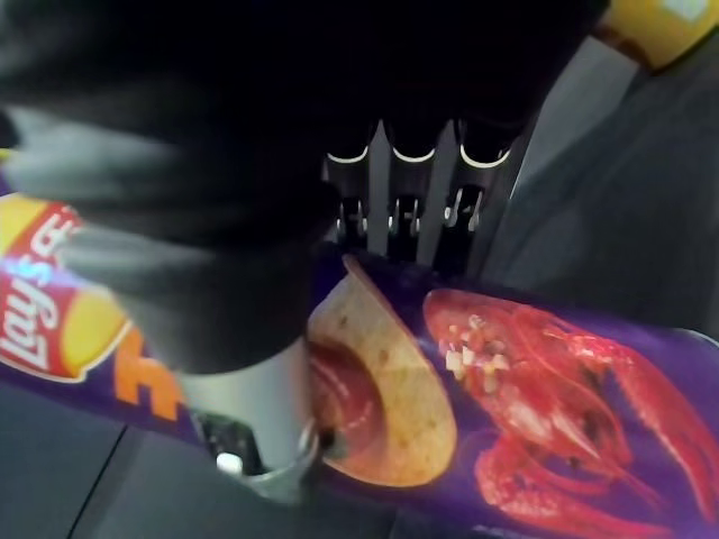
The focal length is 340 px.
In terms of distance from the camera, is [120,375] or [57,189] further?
[120,375]

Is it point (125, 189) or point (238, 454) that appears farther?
point (238, 454)

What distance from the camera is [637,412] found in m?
0.082

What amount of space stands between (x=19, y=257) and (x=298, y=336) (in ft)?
0.278

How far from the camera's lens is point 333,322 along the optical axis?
0.092m

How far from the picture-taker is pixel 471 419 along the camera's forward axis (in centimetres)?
8.4

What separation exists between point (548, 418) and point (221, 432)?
0.245 feet

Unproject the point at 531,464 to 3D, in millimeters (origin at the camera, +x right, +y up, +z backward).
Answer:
(44, -44, -83)

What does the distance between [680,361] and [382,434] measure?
0.079m

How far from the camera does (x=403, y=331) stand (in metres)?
0.089

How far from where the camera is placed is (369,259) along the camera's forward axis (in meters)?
0.103

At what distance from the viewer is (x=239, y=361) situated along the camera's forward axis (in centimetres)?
6.2

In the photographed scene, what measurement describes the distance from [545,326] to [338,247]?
2.43 inches

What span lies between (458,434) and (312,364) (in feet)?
0.132

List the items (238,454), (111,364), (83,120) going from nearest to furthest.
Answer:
(83,120) < (238,454) < (111,364)

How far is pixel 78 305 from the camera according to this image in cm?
9.0

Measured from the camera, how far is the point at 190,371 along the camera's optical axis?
6.2cm

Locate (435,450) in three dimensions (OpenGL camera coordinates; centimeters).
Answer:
(2.1, -4.2, -8.5)

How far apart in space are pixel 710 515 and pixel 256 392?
11.0 centimetres

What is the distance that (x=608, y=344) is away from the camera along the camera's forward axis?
8.9cm

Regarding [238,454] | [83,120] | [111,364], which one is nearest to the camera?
[83,120]

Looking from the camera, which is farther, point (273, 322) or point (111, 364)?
point (111, 364)

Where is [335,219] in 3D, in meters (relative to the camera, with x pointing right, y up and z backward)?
(-0.003, 0.013, -0.067)
